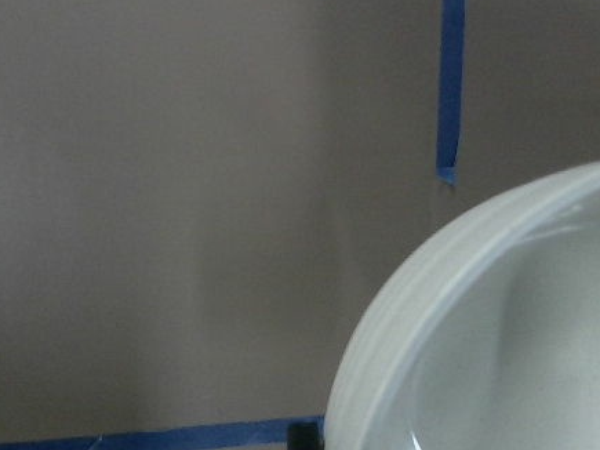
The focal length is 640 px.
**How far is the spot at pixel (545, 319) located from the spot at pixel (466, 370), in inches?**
About 1.1 inches

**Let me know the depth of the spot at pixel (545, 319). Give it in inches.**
About 7.6 inches

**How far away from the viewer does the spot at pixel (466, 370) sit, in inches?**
About 7.7 inches

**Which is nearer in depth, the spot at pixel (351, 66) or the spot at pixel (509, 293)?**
The spot at pixel (509, 293)

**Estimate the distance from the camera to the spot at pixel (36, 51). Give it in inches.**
About 8.6 inches

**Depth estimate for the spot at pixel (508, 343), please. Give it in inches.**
About 7.7 inches

